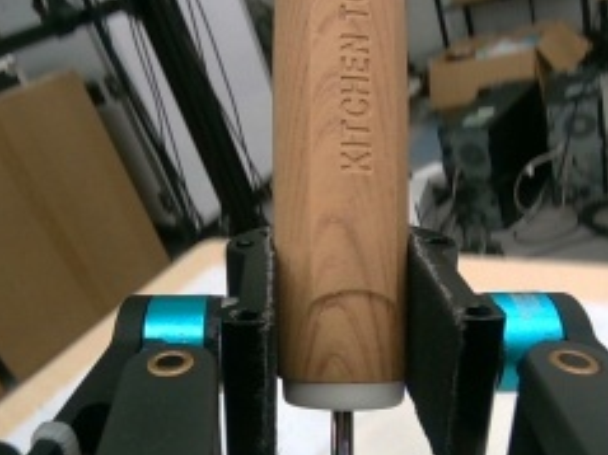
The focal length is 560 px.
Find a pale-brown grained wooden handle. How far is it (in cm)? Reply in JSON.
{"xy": [342, 31], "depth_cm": 9.6}
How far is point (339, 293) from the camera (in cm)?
9.5
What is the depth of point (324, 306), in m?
0.095
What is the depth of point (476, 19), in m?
3.100
